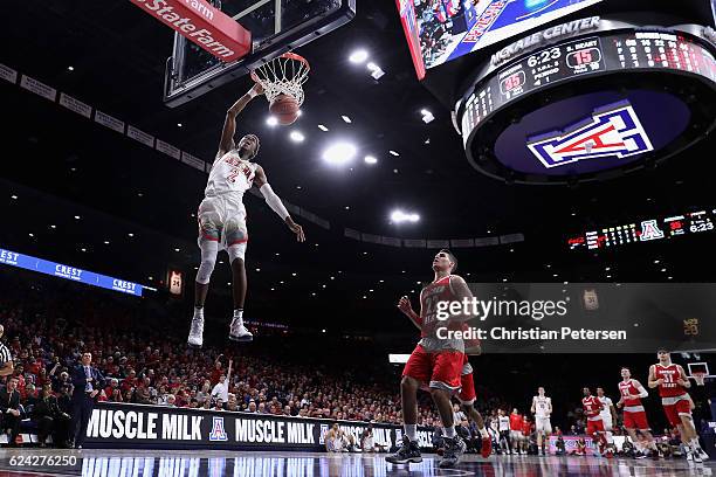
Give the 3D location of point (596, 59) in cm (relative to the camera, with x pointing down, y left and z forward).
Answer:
(-229, -304, 732)

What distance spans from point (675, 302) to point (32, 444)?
28.2 metres

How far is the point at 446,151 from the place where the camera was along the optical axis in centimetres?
1706

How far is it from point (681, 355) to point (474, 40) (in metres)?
27.8

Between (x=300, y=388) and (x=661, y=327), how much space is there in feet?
64.1

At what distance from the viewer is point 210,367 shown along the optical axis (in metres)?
19.9

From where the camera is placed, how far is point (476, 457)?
10.4 m

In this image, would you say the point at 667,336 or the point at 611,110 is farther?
the point at 667,336

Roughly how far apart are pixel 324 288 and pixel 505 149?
20.6 meters

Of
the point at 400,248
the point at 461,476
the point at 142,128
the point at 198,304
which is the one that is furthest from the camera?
the point at 400,248

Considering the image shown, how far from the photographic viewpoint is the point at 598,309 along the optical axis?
30000 millimetres

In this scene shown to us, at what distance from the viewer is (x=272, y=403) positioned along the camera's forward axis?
49.0ft

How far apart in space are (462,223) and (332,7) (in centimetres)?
2019

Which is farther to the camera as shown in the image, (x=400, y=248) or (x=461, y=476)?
(x=400, y=248)

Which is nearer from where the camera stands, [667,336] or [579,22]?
[579,22]

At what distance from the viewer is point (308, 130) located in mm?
16016

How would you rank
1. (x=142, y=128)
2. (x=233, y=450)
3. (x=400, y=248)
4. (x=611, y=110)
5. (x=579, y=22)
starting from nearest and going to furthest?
1. (x=579, y=22)
2. (x=611, y=110)
3. (x=233, y=450)
4. (x=142, y=128)
5. (x=400, y=248)

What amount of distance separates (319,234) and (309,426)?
11.3 meters

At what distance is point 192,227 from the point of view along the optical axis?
69.5 feet

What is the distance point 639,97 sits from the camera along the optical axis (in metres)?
8.57

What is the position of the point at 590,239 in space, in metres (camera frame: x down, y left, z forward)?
(0.02, -9.46, 23.39)

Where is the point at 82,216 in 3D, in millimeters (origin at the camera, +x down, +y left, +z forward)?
(-762, 9694, 20203)

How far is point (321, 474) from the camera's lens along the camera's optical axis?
425 centimetres
